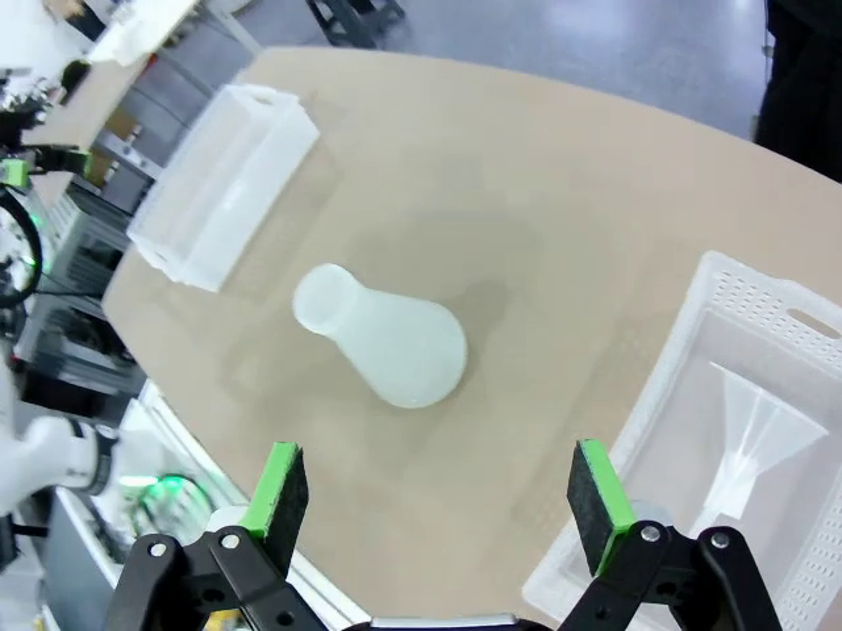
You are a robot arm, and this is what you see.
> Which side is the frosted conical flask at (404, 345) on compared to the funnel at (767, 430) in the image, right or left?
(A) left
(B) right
(A)
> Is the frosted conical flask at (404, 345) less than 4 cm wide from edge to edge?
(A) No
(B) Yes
(A)
